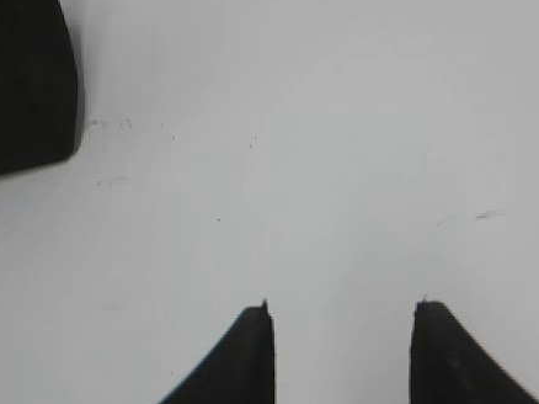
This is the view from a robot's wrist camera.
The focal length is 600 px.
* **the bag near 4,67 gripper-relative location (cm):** left by 19.4, up by 1.2 and forward by 27.0
